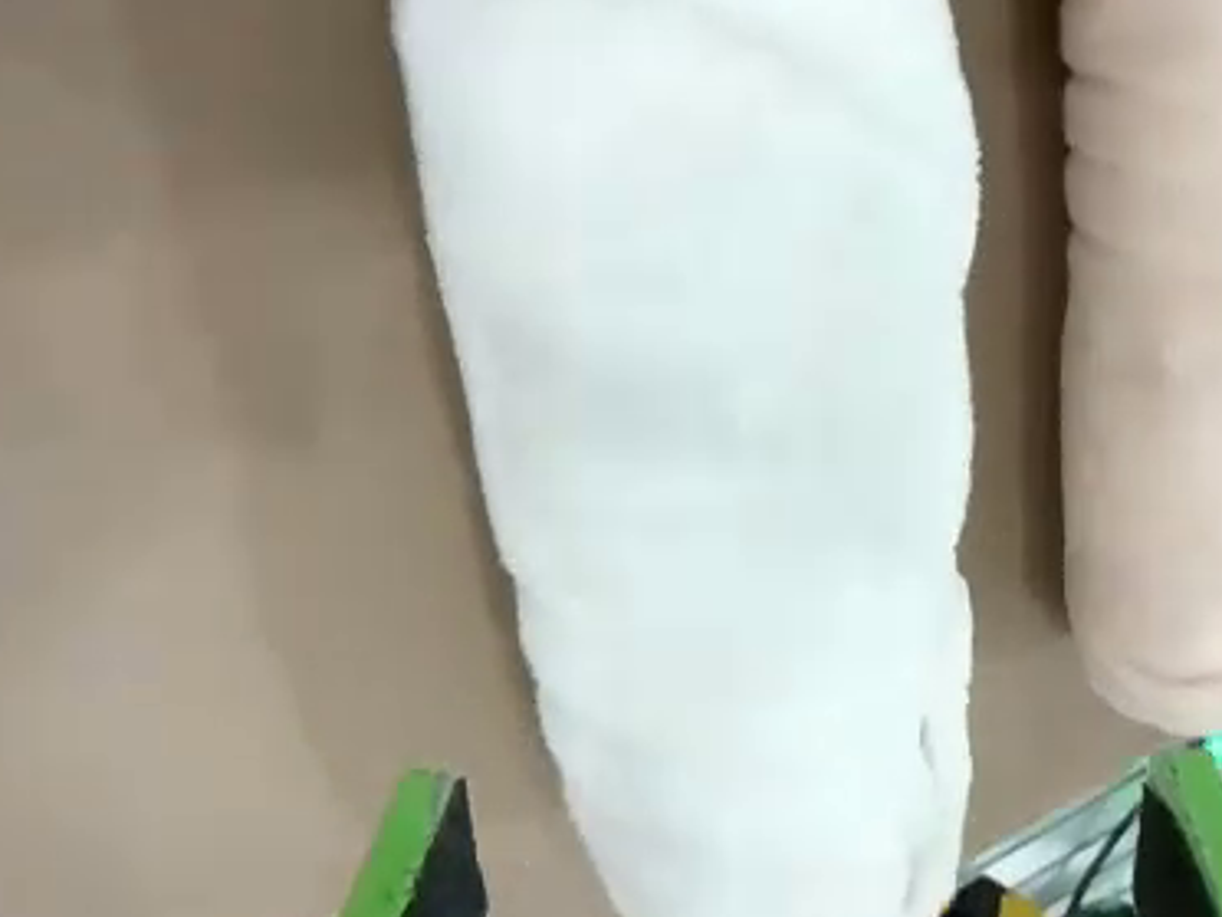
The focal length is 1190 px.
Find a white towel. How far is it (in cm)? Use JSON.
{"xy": [678, 54], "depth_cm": 15.2}
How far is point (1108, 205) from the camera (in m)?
0.259
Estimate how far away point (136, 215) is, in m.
0.178
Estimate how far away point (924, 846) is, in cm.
21.1
